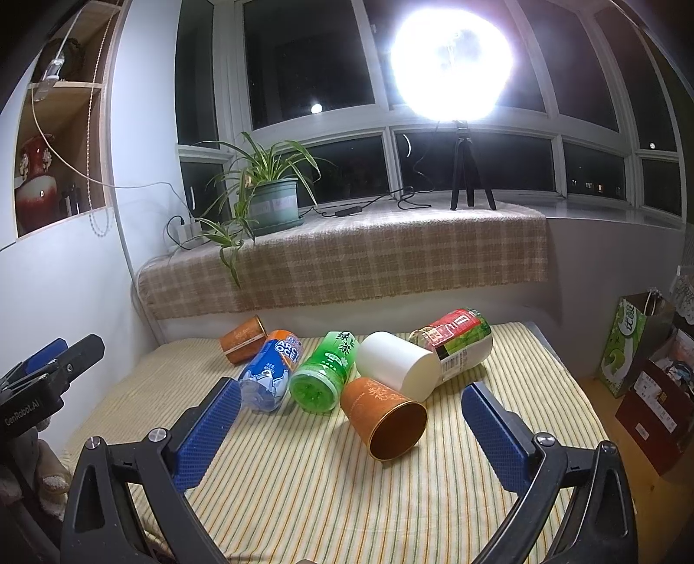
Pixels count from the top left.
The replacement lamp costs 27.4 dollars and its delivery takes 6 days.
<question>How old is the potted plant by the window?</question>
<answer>The photo can't show its age.</answer>
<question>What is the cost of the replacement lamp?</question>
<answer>27.4 dollars</answer>
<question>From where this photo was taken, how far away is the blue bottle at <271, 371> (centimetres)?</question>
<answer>34.5</answer>
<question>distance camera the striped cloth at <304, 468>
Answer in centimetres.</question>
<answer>24.9</answer>
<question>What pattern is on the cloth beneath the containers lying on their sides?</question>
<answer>Thin coloured stripes</answer>
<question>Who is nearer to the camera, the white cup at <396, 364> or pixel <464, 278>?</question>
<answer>white cup at <396, 364></answer>
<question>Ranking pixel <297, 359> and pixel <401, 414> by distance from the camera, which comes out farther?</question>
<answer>pixel <297, 359></answer>
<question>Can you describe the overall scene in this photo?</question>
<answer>Several containers lie on their sides on a cloth-covered surface, with dark gripper jaws reaching in from the bottom of the view. Behind them, a potted plant and a bright lamp on a tripod stand on a covered ledge by large windows. It looks dark outside.</answer>
